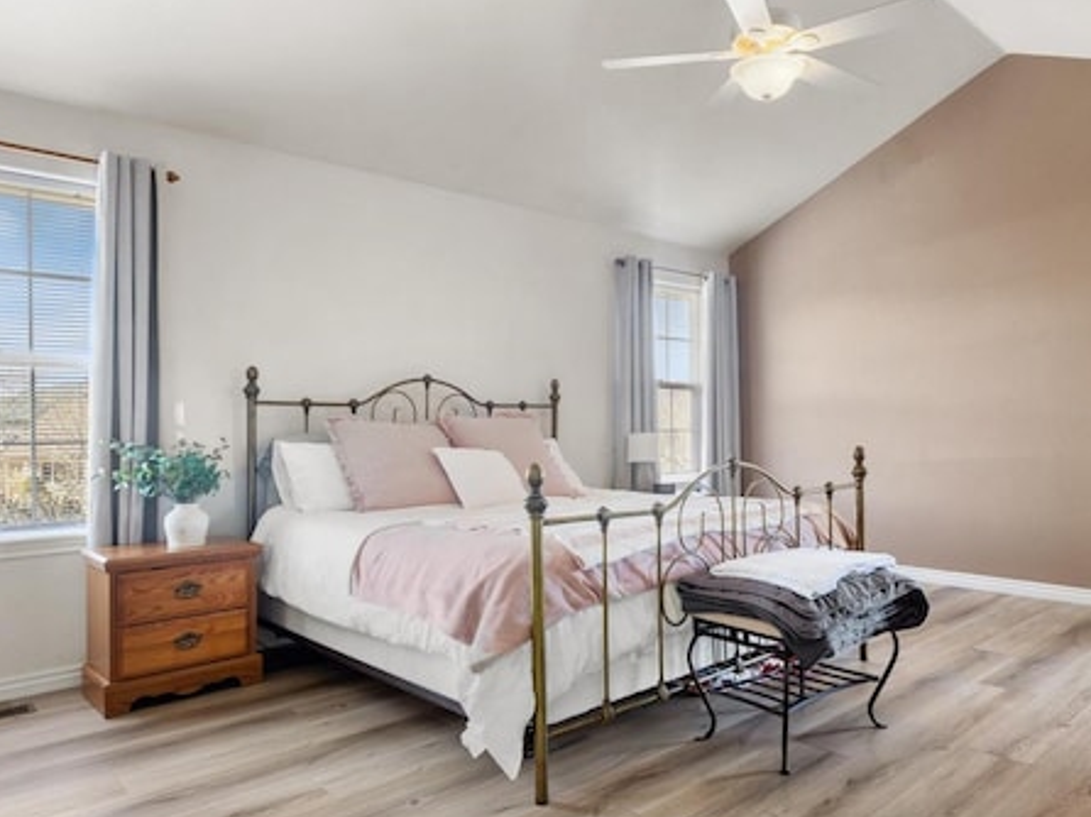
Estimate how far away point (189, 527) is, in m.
3.295
